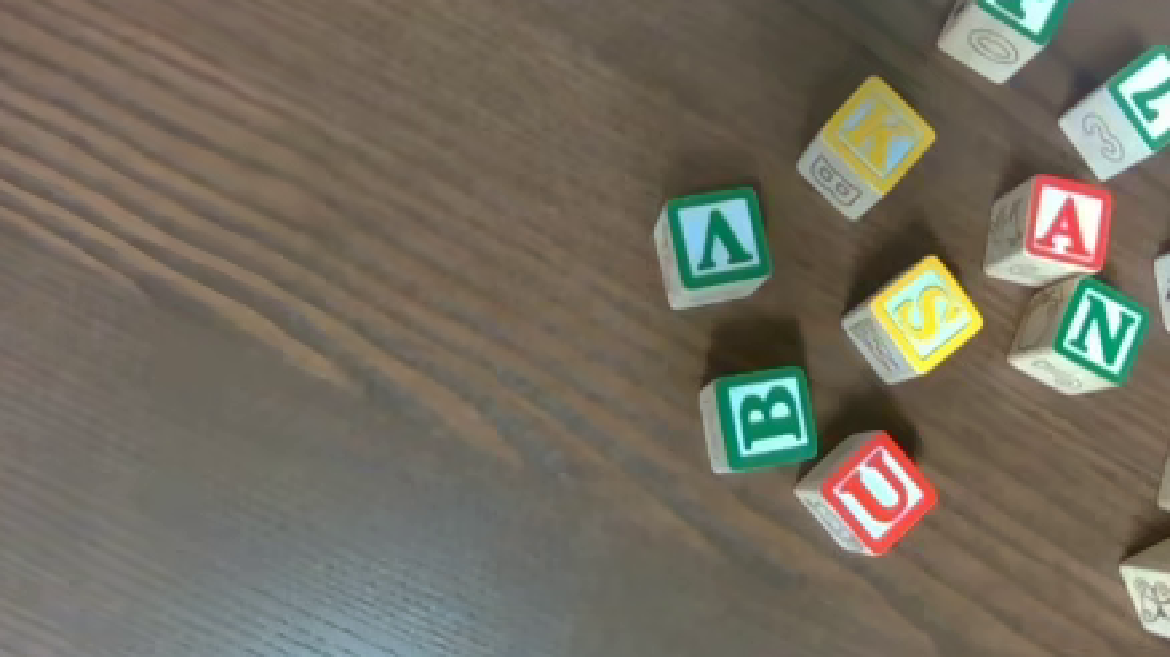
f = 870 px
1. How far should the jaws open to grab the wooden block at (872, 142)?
4 centimeters
